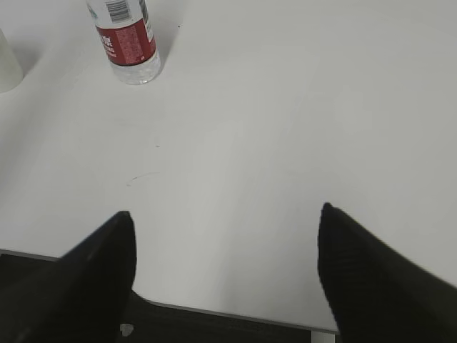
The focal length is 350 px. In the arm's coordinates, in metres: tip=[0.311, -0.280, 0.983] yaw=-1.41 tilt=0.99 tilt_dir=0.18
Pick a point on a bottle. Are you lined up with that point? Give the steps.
Bottle: at (129, 39)
Spot straight below the gripper: (229, 320)
Gap right in the picture ≈ -0.107 m
Gap up in the picture ≈ 0.283 m
Picture right, in the arm's axes = (cos(yaw), sin(yaw)) = (cos(-1.41), sin(-1.41)) = (0.160, -0.987)
Picture up, in the arm's axes = (-sin(yaw), cos(yaw)) = (0.987, 0.160)
Move = gap right × picture right + gap up × picture up = -0.107 × (0.160, -0.987) + 0.283 × (0.987, 0.160) = (0.262, 0.151) m
Goal = tip + move = (0.311, -0.280) + (0.262, 0.151) = (0.573, -0.129) m
Length of the move = √(0.262² + 0.151²) = 0.302 m
Lined up (within 0.02 m)? 0.302 ≥ 0.02, so no
